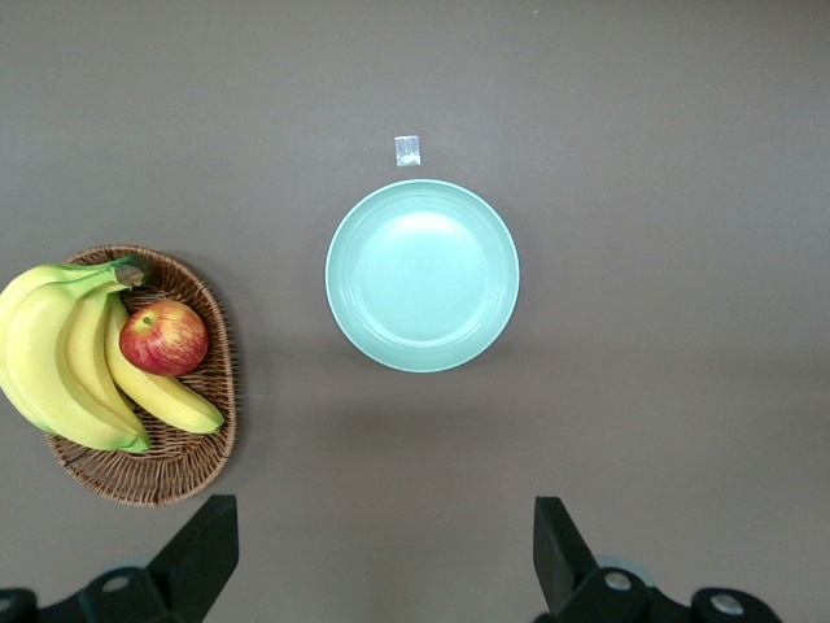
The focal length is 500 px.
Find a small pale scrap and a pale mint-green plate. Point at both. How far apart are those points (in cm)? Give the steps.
Small pale scrap: pixel (407, 149), depth: about 51.8 cm
Pale mint-green plate: pixel (422, 262), depth: about 53.0 cm
Gap across the image: about 11.6 cm
Depth gap = 53.0 - 51.8 = 1.2 cm
Total distance = sqrt(gap across the image^2 + depth gap^2) = sqrt(11.6^2 + 1.2^2) = 11.7 cm
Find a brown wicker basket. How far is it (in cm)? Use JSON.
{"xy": [179, 464], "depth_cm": 55.3}
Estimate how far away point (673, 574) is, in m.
0.59
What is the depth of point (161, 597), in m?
0.10
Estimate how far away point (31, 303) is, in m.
0.42
